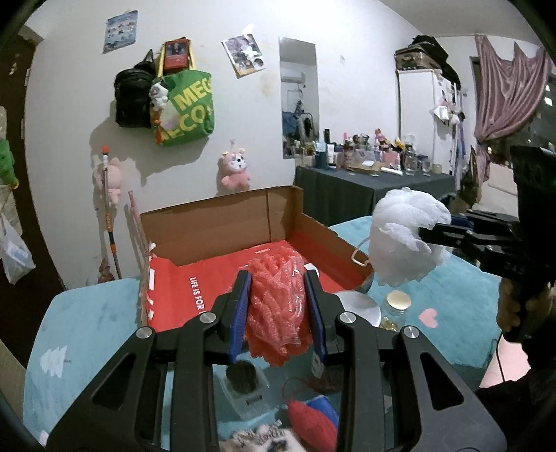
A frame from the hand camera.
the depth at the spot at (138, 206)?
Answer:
Measured from the camera, the spot at (138, 206) is 41.5 inches away.
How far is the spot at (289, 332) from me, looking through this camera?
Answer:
The distance from the camera to the spot at (289, 332) is 3.6 inches.
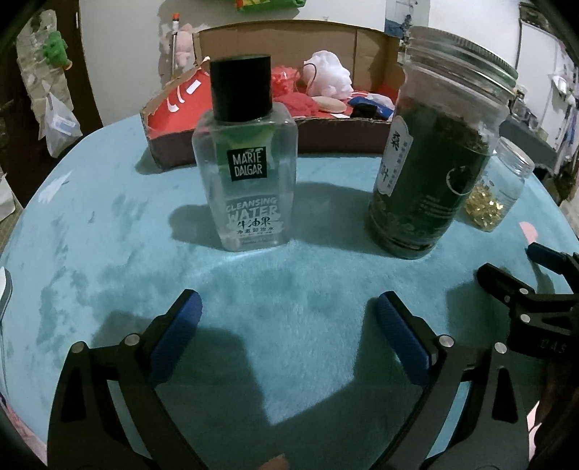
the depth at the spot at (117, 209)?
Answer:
Measured from the camera, the spot at (117, 209) is 6.2 inches away.
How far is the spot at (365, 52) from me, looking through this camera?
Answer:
The distance from the camera to the spot at (365, 52) is 11.8 inches.
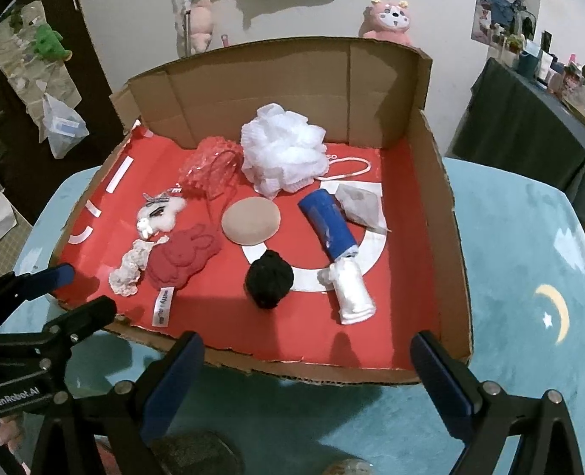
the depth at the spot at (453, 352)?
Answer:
Measured from the camera, the spot at (453, 352) is 4.5 inches away.
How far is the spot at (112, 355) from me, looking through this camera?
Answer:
The distance from the camera to the spot at (112, 355) is 7.4 inches.
